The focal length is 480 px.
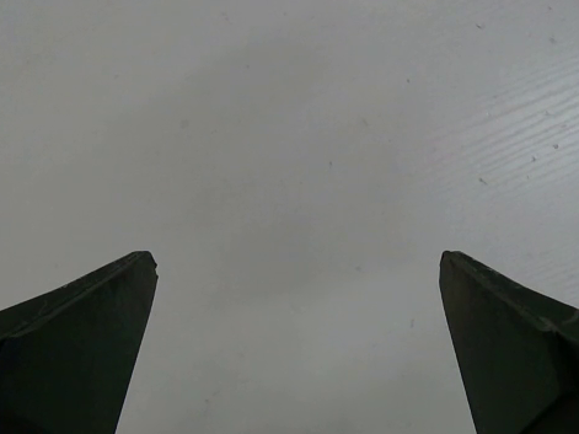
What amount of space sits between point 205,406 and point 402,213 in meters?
0.18

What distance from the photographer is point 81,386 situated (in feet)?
0.35

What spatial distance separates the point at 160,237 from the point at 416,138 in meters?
0.19

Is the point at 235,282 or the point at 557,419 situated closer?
the point at 557,419

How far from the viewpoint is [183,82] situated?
0.35 m

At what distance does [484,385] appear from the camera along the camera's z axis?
11.1 centimetres

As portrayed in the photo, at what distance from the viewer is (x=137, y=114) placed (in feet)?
1.20

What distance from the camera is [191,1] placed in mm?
356

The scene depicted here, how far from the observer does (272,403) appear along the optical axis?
31.0cm

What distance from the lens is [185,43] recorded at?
0.35m

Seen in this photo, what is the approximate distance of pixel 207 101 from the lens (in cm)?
34.4

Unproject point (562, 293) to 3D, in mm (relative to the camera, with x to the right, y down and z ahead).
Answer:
(148, 41, 252)

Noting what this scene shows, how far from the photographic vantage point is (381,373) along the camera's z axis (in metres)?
0.29

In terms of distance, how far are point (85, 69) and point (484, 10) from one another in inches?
11.85

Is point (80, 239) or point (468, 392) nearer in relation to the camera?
point (468, 392)

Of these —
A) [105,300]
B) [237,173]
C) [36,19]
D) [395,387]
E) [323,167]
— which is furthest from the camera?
[36,19]

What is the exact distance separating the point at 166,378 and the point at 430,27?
29.1 cm

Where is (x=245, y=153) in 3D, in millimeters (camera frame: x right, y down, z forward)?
(-30, -44, 330)

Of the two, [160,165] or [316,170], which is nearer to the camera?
[316,170]

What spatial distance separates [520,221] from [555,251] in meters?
0.02

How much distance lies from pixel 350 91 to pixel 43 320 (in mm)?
249

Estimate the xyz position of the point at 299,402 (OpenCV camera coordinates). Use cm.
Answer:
(0.6, 11.7, 30.4)

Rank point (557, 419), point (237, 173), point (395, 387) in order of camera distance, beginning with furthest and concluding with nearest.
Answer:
point (237, 173) → point (395, 387) → point (557, 419)
